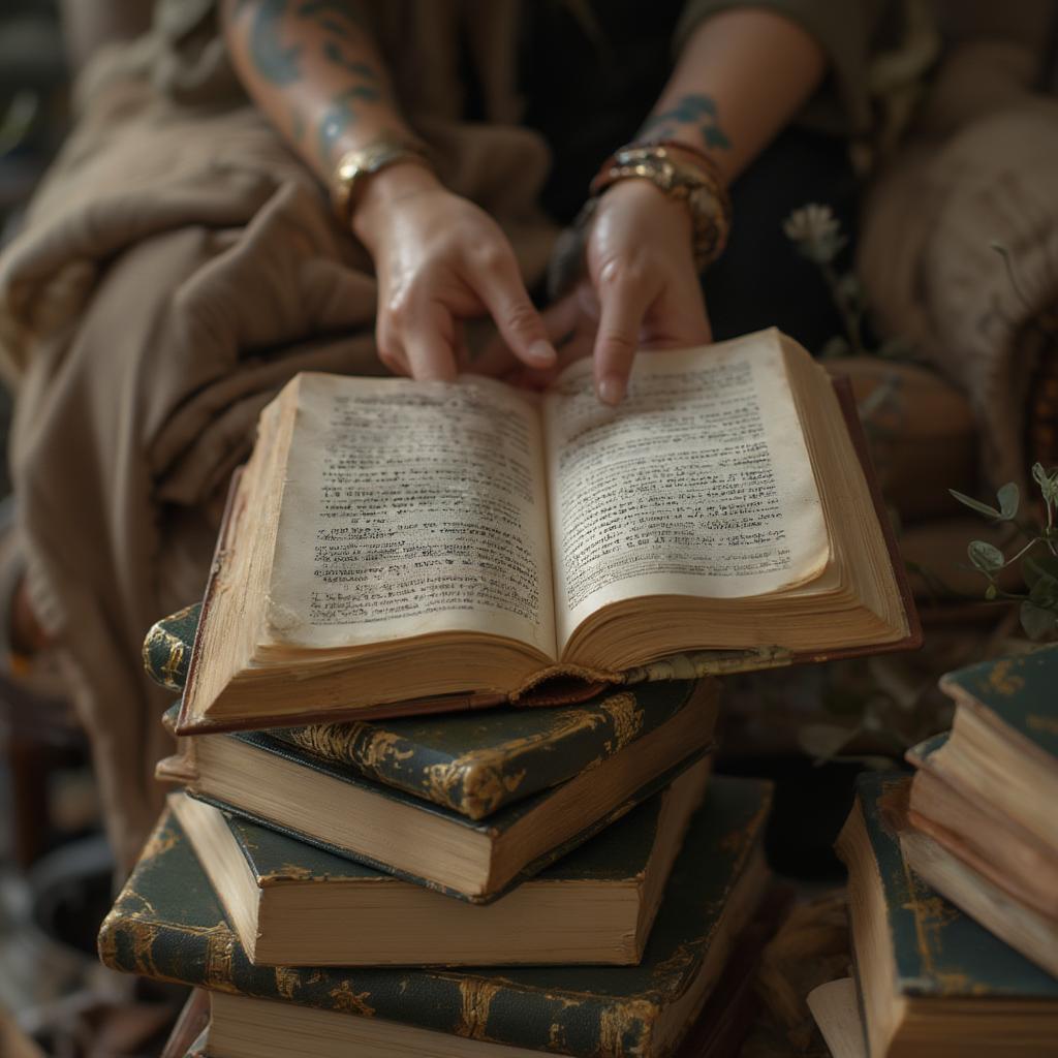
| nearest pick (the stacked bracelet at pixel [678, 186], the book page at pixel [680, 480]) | the book page |
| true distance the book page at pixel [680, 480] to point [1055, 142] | 46.9 cm |
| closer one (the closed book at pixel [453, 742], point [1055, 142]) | the closed book at pixel [453, 742] |
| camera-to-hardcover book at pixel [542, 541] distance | 82.2 cm |
